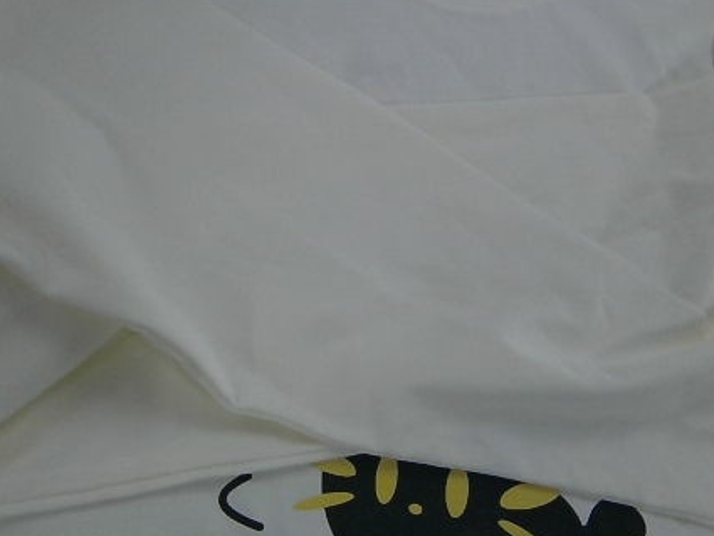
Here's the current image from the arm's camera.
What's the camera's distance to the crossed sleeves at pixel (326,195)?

31.4 cm.

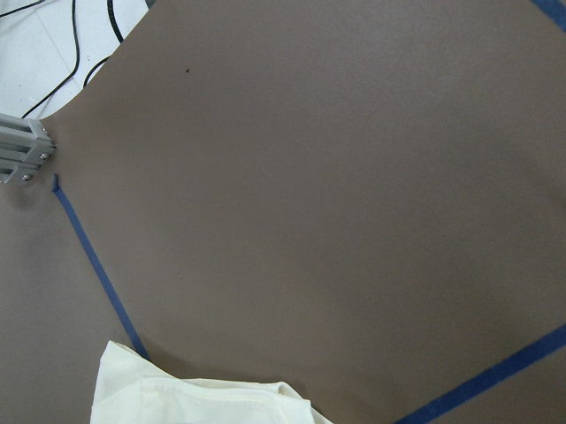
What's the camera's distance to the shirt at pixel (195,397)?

33.4 cm.

